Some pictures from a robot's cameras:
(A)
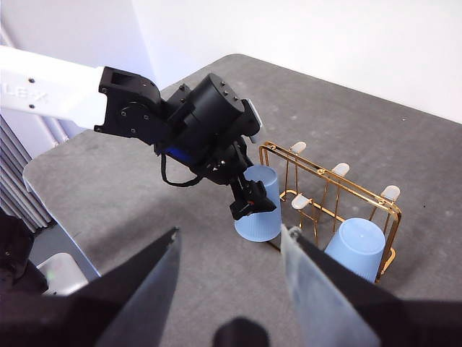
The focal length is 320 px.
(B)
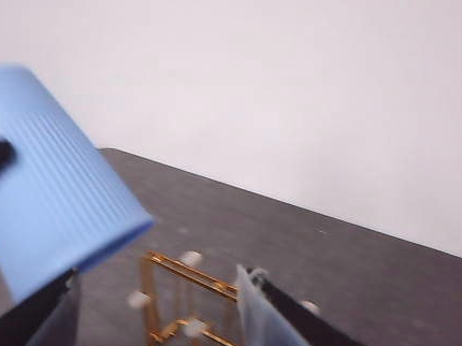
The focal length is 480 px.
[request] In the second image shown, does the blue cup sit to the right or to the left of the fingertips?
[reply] left
